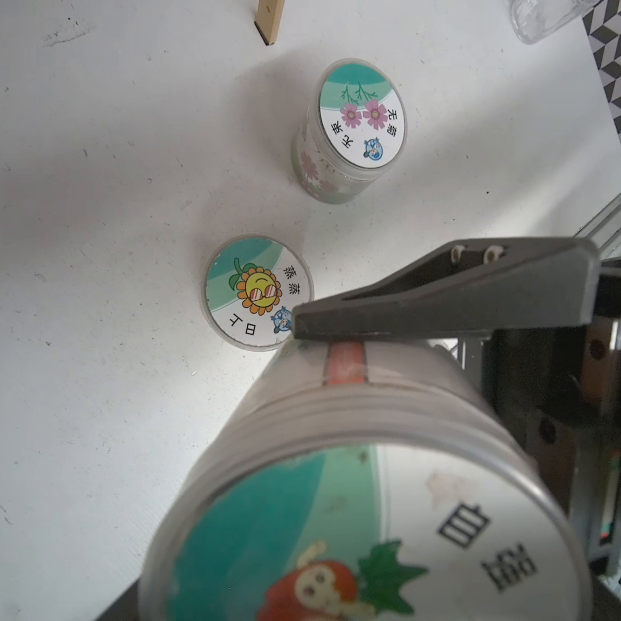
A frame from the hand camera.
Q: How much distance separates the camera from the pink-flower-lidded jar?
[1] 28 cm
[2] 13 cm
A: 1
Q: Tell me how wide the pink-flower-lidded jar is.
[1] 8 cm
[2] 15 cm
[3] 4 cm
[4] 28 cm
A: 1
